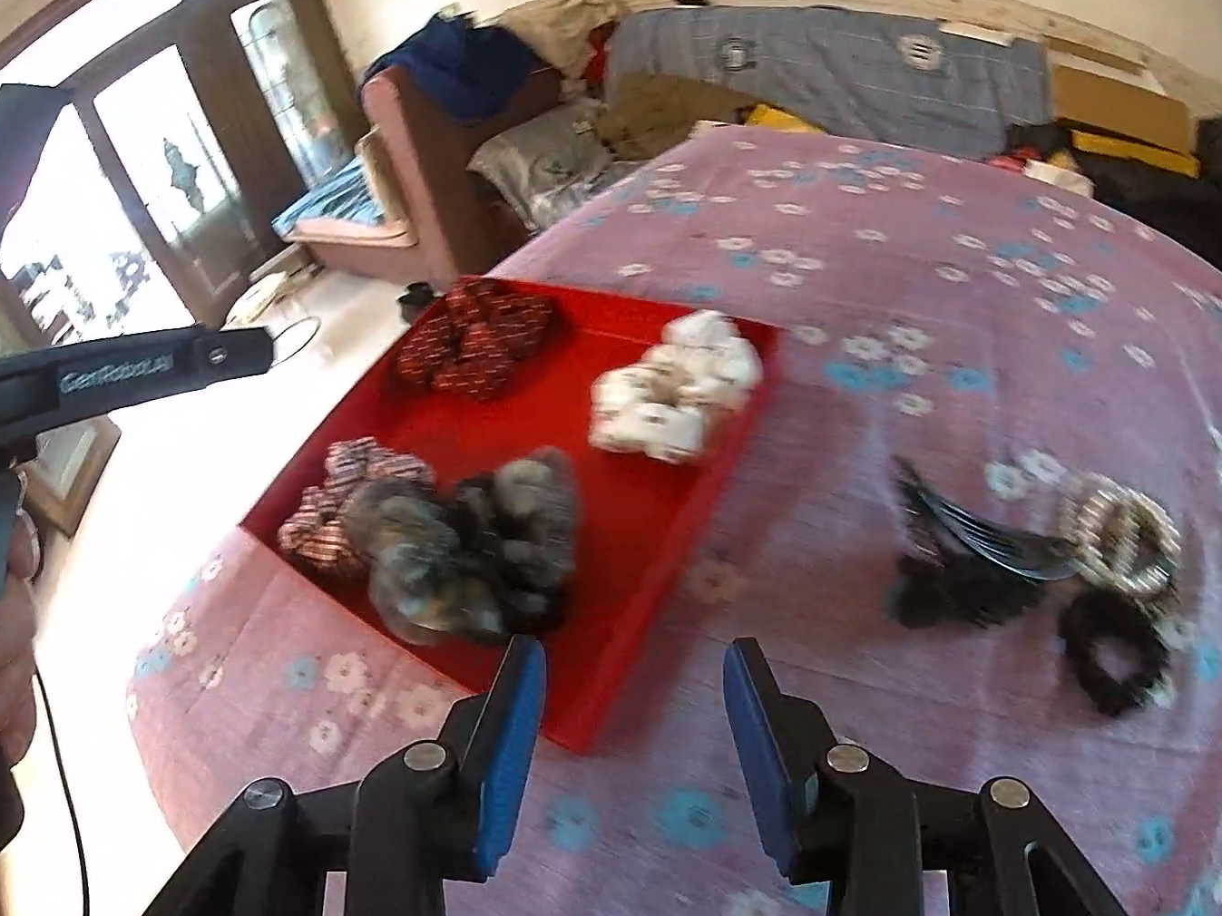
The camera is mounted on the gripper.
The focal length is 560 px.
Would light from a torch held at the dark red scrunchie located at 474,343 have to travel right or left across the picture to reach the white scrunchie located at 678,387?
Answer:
right
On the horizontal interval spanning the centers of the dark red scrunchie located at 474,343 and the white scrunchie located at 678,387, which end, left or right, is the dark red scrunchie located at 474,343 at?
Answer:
left
